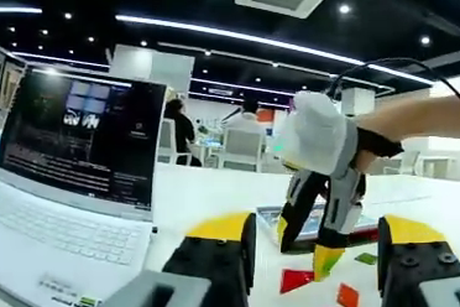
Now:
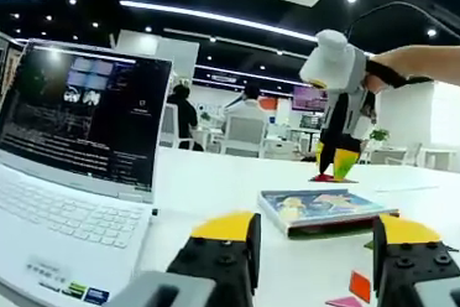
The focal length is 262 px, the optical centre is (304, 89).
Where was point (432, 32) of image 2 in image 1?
[425, 40]
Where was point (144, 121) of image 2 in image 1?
[141, 144]
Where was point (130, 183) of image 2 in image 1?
[131, 203]
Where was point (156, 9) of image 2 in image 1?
[151, 23]
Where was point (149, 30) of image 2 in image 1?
[144, 44]
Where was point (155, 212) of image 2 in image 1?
[155, 230]
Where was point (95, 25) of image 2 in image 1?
[91, 39]
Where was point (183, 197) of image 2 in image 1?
[182, 214]
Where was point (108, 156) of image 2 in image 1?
[109, 177]
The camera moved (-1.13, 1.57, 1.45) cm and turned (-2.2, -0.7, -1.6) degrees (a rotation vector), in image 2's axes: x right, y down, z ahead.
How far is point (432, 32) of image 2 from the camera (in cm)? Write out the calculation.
In image 1: (425, 40)
Lens distortion: too large to triangulate
Estimated depth ≈ 345.6 cm
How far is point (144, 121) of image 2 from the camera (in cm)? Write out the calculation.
In image 1: (141, 144)
Lens distortion: too large to triangulate
Estimated depth ≈ 32.7 cm
